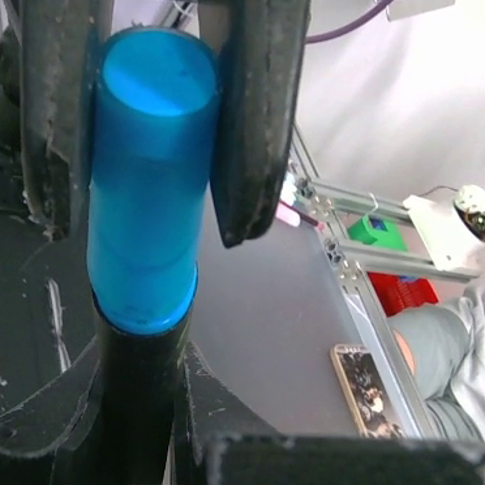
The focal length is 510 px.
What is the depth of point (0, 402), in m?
0.398
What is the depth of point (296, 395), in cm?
57.6
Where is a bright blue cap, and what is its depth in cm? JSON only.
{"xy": [159, 80], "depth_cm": 6.1}
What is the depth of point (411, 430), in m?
0.656
